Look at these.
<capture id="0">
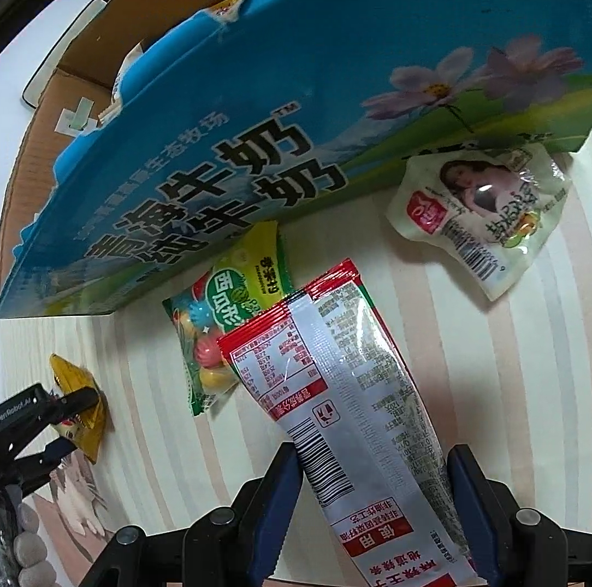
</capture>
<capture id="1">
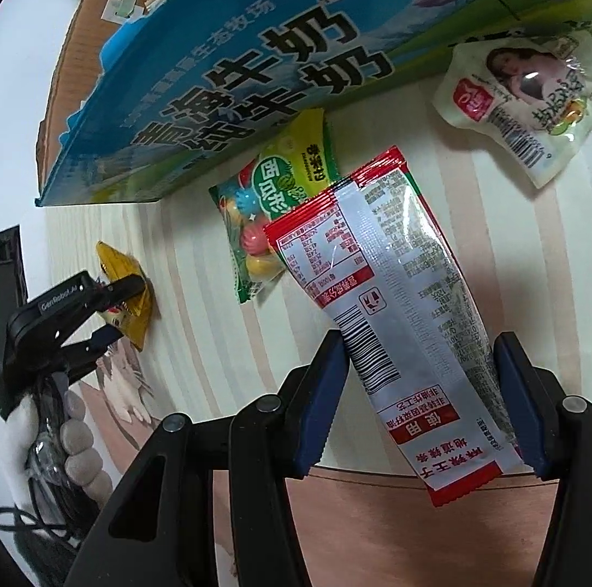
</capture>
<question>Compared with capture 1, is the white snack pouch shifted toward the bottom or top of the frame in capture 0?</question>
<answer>bottom</answer>
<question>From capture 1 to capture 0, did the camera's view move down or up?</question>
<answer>up</answer>
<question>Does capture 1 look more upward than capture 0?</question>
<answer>no</answer>
